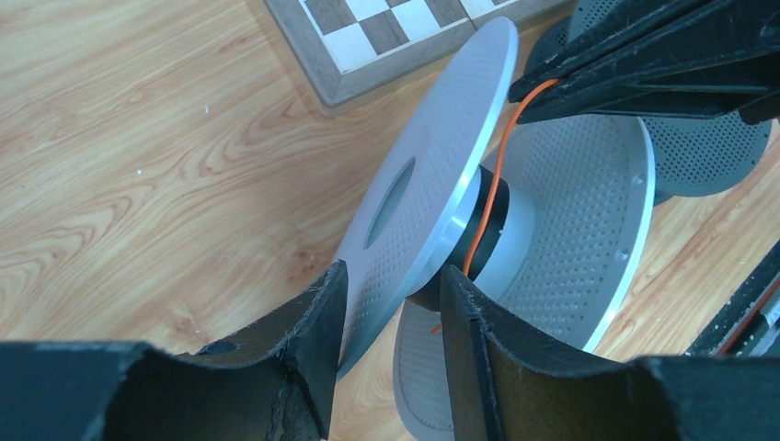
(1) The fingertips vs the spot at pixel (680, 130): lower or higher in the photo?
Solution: lower
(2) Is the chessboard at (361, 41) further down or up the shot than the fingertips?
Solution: up
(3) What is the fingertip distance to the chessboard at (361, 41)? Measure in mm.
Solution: approximately 220 mm
